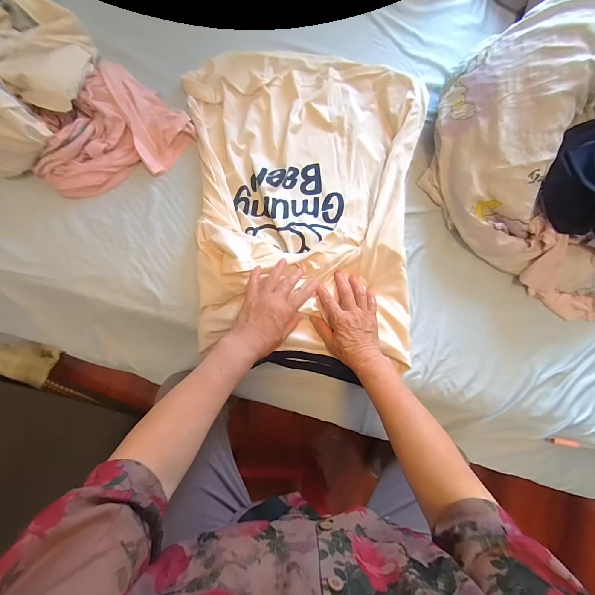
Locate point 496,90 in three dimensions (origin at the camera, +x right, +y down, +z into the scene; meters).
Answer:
(0.316, -0.329, 0.498)

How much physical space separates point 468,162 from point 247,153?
37.8 centimetres

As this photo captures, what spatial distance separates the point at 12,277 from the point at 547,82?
34.57 inches

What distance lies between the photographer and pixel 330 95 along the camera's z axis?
1.956ft

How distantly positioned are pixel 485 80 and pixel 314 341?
1.669 feet

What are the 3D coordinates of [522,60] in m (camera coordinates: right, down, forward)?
(0.349, -0.368, 0.487)

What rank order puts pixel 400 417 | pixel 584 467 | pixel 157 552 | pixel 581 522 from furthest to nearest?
pixel 581 522 > pixel 584 467 > pixel 400 417 > pixel 157 552

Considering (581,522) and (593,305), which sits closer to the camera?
(593,305)

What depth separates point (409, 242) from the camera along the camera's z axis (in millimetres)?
579

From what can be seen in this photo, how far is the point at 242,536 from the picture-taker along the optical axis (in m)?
0.300

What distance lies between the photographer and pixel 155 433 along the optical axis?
1.043 feet

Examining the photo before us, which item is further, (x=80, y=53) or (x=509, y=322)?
(x=509, y=322)

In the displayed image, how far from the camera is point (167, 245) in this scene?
1.711ft

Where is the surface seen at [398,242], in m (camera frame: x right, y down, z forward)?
(0.177, -0.095, 0.548)

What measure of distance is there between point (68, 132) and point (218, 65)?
0.278 meters

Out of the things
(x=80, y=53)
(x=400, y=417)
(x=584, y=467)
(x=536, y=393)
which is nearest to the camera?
(x=400, y=417)

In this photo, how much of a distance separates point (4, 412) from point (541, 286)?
4.276 feet

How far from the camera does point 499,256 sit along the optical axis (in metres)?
0.551

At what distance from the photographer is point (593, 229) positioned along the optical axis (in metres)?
0.522

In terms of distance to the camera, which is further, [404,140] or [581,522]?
[581,522]

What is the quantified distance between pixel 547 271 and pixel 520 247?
7.4 cm

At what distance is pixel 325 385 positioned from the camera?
64.0 cm

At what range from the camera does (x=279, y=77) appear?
23.29 inches
